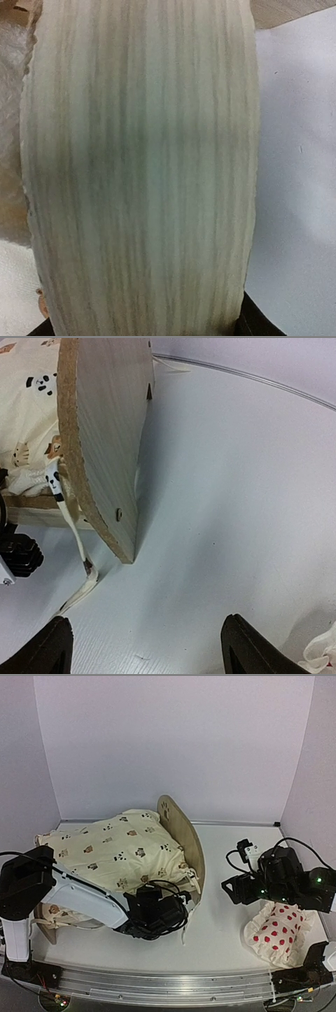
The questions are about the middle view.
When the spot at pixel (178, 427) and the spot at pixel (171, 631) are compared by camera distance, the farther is the spot at pixel (178, 427).
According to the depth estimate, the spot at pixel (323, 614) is 9.8 in from the camera.
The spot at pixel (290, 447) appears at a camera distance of 14.9 in.
